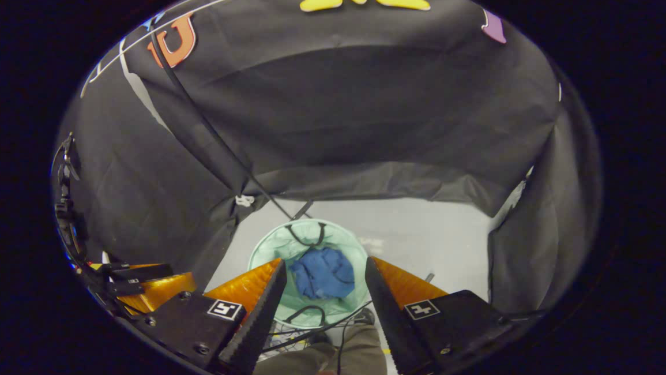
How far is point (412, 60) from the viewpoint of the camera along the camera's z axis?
0.357 metres

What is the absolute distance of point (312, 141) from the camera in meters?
0.721

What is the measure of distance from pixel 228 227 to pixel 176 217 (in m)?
0.384

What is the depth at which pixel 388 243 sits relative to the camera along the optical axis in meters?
0.812

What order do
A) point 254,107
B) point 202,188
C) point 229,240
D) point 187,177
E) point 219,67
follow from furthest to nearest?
point 229,240
point 202,188
point 187,177
point 254,107
point 219,67

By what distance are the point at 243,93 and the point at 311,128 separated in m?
0.294

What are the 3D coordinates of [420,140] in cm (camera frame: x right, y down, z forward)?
(35.4, -21.6, 66.8)

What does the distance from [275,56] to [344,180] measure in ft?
2.502

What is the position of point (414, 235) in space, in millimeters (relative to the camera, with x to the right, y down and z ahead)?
(394, 259, 796)

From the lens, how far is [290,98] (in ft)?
1.732

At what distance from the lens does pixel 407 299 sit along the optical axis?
0.081 m

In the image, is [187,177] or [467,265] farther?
[187,177]

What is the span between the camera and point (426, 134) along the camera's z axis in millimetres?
634

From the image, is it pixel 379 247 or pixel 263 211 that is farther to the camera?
pixel 263 211

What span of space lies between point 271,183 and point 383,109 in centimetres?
75.3

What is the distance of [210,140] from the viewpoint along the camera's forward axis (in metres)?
0.694

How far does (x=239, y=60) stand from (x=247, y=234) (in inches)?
43.11

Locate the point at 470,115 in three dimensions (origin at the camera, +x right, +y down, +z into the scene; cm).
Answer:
(50.8, -30.3, 48.8)

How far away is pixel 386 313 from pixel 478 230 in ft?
3.097

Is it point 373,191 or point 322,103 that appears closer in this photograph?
point 322,103

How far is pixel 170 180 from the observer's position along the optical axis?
0.634 meters

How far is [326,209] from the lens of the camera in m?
1.063

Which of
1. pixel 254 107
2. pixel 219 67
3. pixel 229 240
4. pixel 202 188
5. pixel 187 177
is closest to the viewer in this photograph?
pixel 219 67
